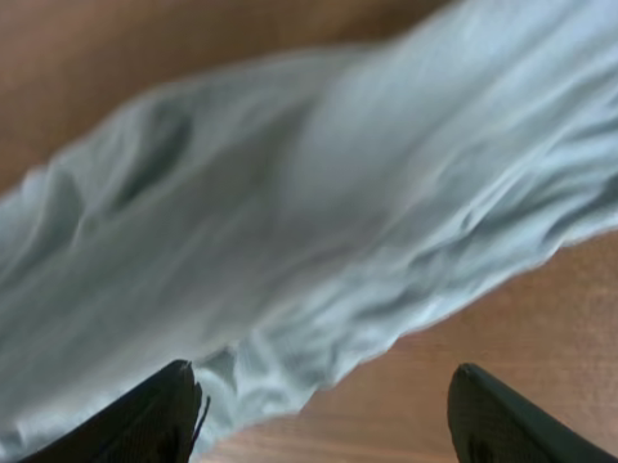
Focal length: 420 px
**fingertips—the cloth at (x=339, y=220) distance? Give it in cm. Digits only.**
9.5

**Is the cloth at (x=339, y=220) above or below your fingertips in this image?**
above

